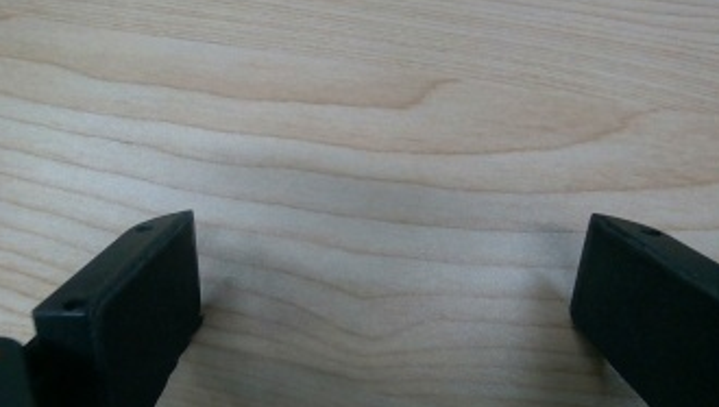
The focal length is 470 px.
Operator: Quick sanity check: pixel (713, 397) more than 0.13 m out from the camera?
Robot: no
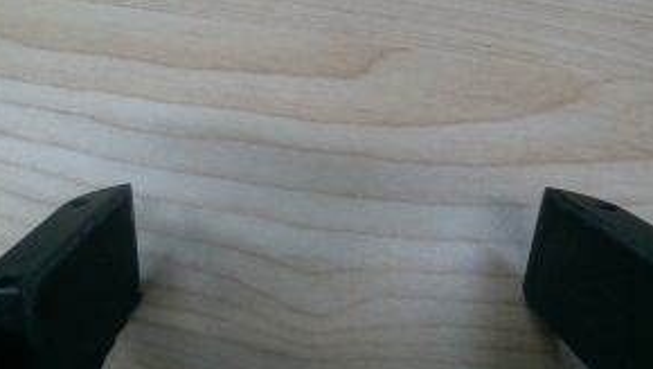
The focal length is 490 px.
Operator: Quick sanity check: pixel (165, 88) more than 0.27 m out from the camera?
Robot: no
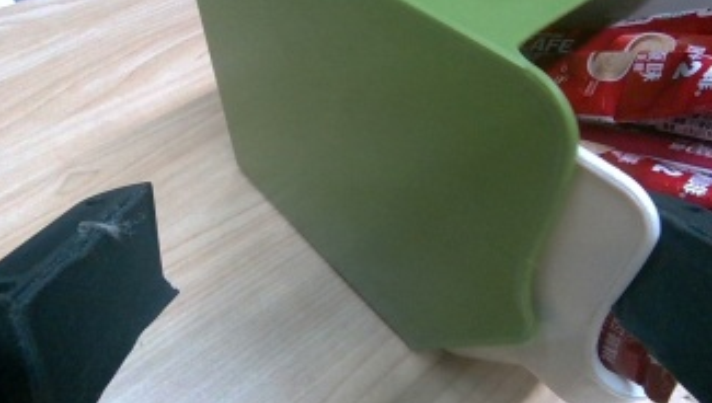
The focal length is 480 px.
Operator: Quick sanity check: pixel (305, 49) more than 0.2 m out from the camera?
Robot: no
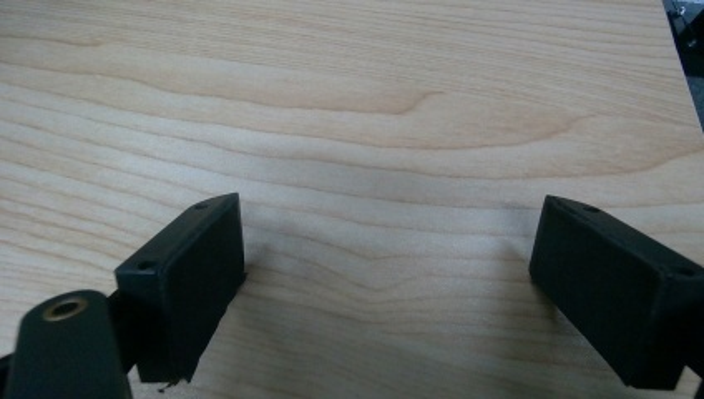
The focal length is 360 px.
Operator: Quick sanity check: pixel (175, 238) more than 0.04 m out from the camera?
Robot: yes
